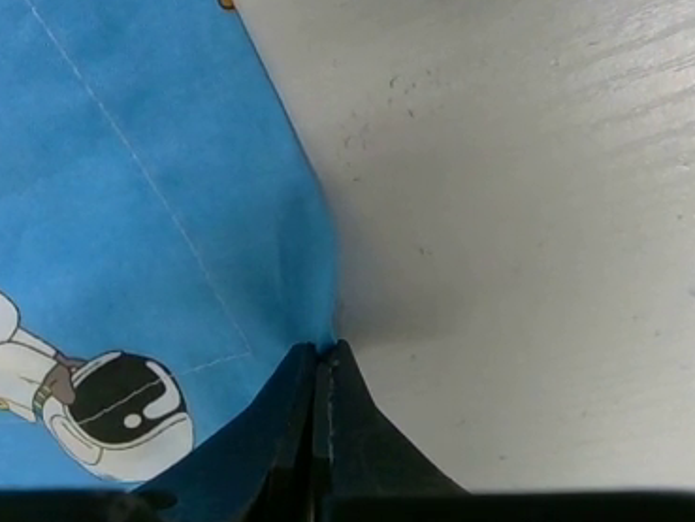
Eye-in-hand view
Question: How far off is pixel [87, 430] from pixel [264, 195], in mm? Leave out the unit.
Answer: 77

Question: ok so pixel [29, 183] and pixel [479, 479], which one is further away from the camera in this shot
Answer: pixel [479, 479]

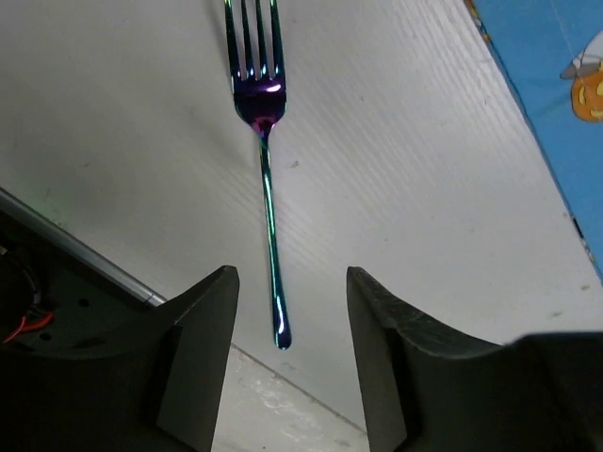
Question: How far off is pixel [115, 240] from pixel [383, 206], in mm? Leave out the unit.
Answer: 148

Question: ok so pixel [73, 139] and pixel [115, 240], which one is further away from the camera in this shot
Answer: pixel [115, 240]

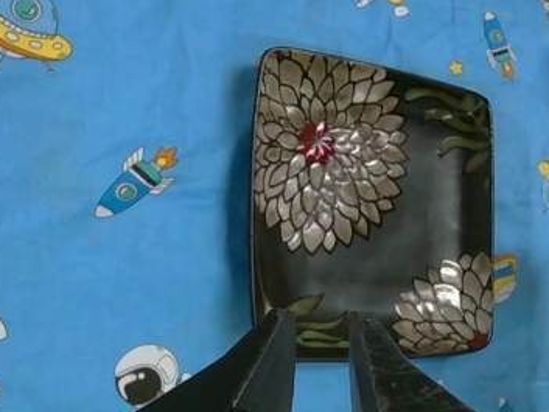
Question: How far off is pixel [137, 384] from pixel [285, 336], in mm? Leave out the unit.
Answer: 240

Question: ok so pixel [285, 336] and pixel [132, 247], which one is further away from the camera in this shot
Answer: pixel [132, 247]

